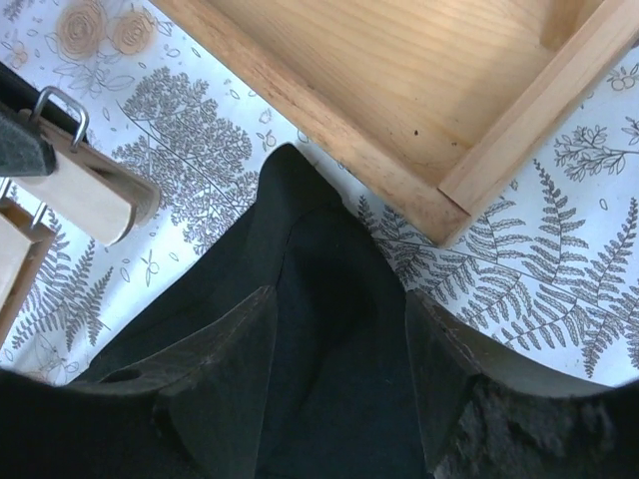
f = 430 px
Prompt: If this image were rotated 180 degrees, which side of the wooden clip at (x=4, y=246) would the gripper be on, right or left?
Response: left

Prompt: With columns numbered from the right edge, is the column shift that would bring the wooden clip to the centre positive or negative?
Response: negative

